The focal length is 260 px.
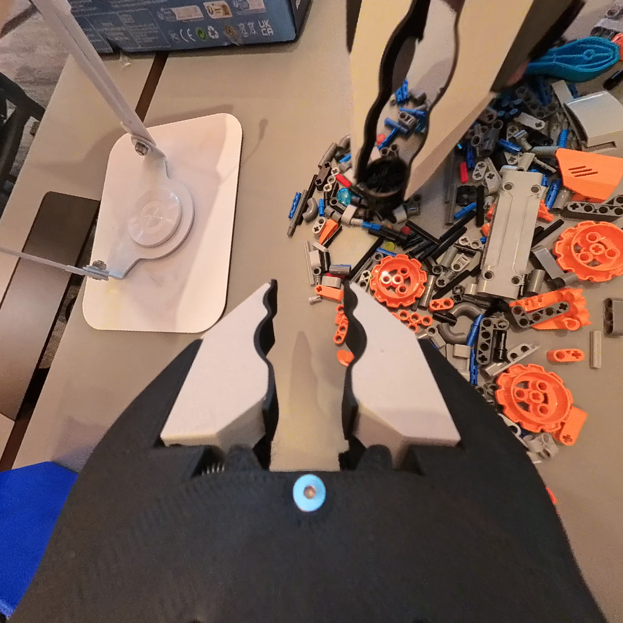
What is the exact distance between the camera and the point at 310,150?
24.1 centimetres

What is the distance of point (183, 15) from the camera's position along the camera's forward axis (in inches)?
10.50

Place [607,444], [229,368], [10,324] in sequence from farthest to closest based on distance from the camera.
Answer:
[10,324] → [607,444] → [229,368]

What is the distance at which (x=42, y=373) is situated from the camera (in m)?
0.288

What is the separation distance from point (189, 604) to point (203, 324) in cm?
21.7

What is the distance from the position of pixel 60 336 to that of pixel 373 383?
1.197ft

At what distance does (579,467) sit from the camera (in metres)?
0.159

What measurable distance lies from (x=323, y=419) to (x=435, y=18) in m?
0.357

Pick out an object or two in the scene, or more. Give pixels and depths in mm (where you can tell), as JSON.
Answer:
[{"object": "small orange beam", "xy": [341, 328]}, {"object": "long grey panel", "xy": [509, 236], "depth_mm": 174}, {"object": "blue box", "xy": [189, 23], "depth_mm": 272}]

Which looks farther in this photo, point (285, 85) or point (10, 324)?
point (10, 324)

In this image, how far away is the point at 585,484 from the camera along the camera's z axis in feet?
0.515

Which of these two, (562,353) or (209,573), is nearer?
(209,573)

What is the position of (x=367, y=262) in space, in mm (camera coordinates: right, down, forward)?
(45, -39, 207)

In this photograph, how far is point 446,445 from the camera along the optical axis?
6.1 cm

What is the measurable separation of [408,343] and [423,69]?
265mm

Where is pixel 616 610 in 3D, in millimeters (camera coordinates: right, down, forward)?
(170, 166, 145)

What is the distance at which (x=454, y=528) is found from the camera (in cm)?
4.5

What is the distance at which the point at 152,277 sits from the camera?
0.848 ft
